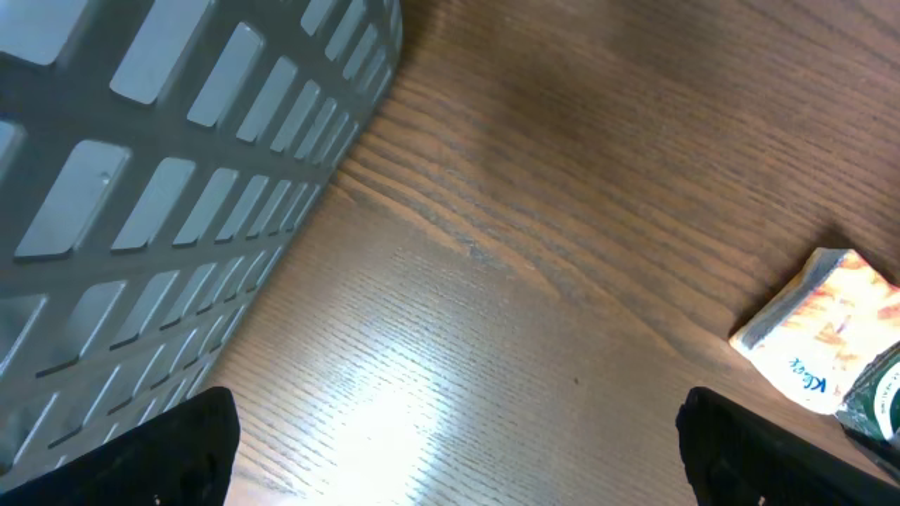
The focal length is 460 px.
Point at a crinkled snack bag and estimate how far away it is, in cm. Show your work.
Location: (826, 325)
Endpoints: (773, 385), (874, 271)
Apparent span = sqrt((874 - 773)^2 + (385 - 271)^2) = 152 px
Actual span ≈ 7.5 cm
Distance = focal length * actual span / apparent span = 460 * 7.5 / 152 = 22.7 cm
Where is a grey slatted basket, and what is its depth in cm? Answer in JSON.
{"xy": [189, 104], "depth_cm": 11.5}
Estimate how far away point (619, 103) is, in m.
0.265
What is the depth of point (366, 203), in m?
0.279
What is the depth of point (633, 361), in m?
0.267
